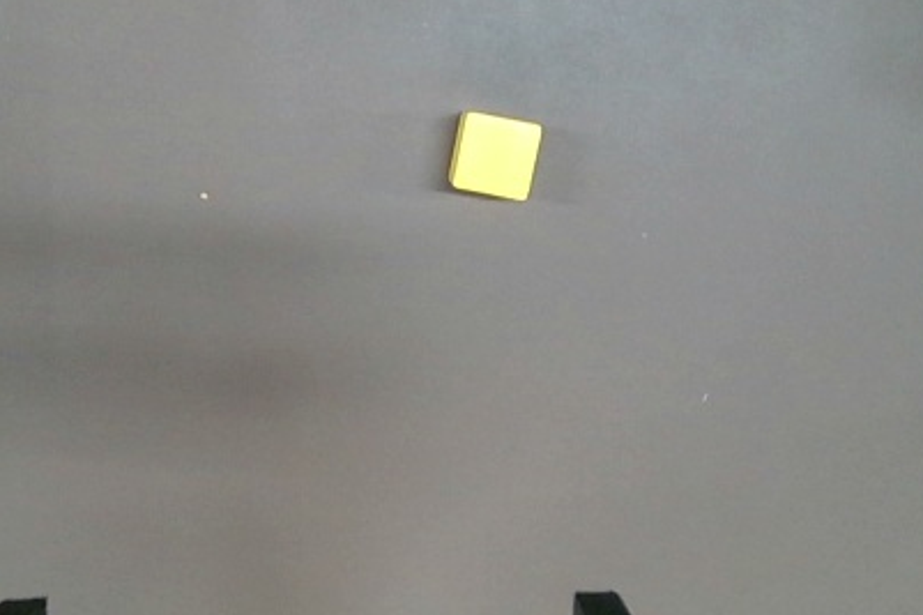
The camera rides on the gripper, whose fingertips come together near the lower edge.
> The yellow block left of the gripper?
no
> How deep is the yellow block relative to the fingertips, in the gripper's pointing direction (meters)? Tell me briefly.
0.421 metres in the pointing direction.
